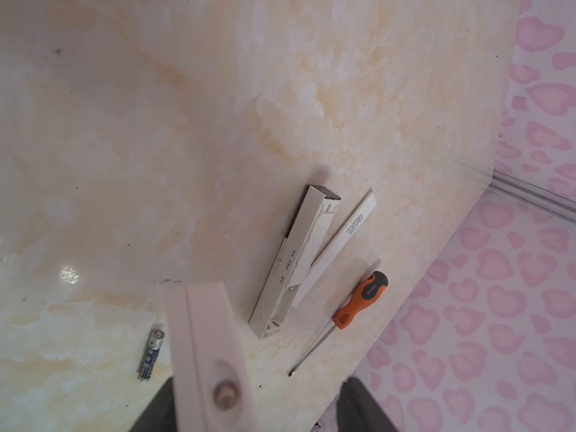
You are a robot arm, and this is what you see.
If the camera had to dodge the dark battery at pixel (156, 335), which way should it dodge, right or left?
Right.
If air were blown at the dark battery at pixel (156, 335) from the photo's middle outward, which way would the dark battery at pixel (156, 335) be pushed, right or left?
Left.
